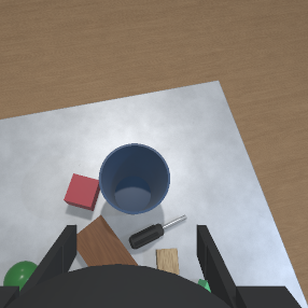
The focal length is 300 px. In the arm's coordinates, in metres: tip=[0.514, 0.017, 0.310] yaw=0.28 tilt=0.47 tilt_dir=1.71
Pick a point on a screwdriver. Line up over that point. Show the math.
Screwdriver: at (152, 233)
Spot straight below the gripper: (129, 251)
Gap right in the image: about 0.033 m
Gap up in the image: about 0.026 m
Image right, in the arm's axes = (cos(yaw), sin(yaw)) = (cos(0.28), sin(0.28)) = (0.961, 0.276)
Image up, in the arm's axes = (-sin(yaw), cos(yaw)) = (-0.276, 0.961)
Move = gap right * image right + gap up * image up = 0.033 * (0.961, 0.276) + 0.026 * (-0.276, 0.961) = (0.025, 0.034) m
Goal = tip + move = (0.514, 0.017) + (0.025, 0.034) = (0.539, 0.051) m
Distance to move = sqrt(0.025^2 + 0.034^2) = 0.042 m
Lined up before moving (within 0.02 m)? 0.042 >= 0.02, so no
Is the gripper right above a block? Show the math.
Block: at (101, 246)
Spot straight below the gripper: (129, 251)
Gap right in the image: about -0.039 m
Gap up in the image: about 0.007 m
Image right, in the arm's axes = (cos(yaw), sin(yaw)) = (cos(0.28), sin(0.28)) = (0.961, 0.276)
Image up, in the arm's axes = (-sin(yaw), cos(yaw)) = (-0.276, 0.961)
Move = gap right * image right + gap up * image up = -0.039 * (0.961, 0.276) + 0.007 * (-0.276, 0.961) = (-0.039, -0.004) m
Goal = tip + move = (0.514, 0.017) + (-0.039, -0.004) = (0.475, 0.013) m
Distance to move = sqrt((-0.039)^2 + (-0.004)^2) = 0.039 m
Lined up (within 0.02 m)? 0.039 >= 0.02, so no
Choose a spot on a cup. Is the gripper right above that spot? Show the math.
Cup: at (134, 179)
Spot straight below the gripper: (129, 251)
Gap right in the image: about 0.004 m
Gap up in the image: about 0.109 m
Image right, in the arm's axes = (cos(yaw), sin(yaw)) = (cos(0.28), sin(0.28)) = (0.961, 0.276)
Image up, in the arm's axes = (-sin(yaw), cos(yaw)) = (-0.276, 0.961)
Move = gap right * image right + gap up * image up = 0.004 * (0.961, 0.276) + 0.109 * (-0.276, 0.961) = (-0.026, 0.106) m
Goal = tip + move = (0.514, 0.017) + (-0.026, 0.106) = (0.488, 0.123) m
Distance to move = sqrt((-0.026)^2 + 0.106^2) = 0.109 m
Lined up (within 0.02 m)? 0.109 >= 0.02, so no
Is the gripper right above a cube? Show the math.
Cube: at (82, 192)
Spot straight below the gripper: (129, 251)
Gap right in the image: about -0.072 m
Gap up in the image: about 0.080 m
Image right, in the arm's axes = (cos(yaw), sin(yaw)) = (cos(0.28), sin(0.28)) = (0.961, 0.276)
Image up, in the arm's axes = (-sin(yaw), cos(yaw)) = (-0.276, 0.961)
Move = gap right * image right + gap up * image up = -0.072 * (0.961, 0.276) + 0.080 * (-0.276, 0.961) = (-0.091, 0.057) m
Goal = tip + move = (0.514, 0.017) + (-0.091, 0.057) = (0.423, 0.074) m
Distance to move = sqrt((-0.091)^2 + 0.057^2) = 0.107 m
Lined up (within 0.02 m)? 0.107 >= 0.02, so no
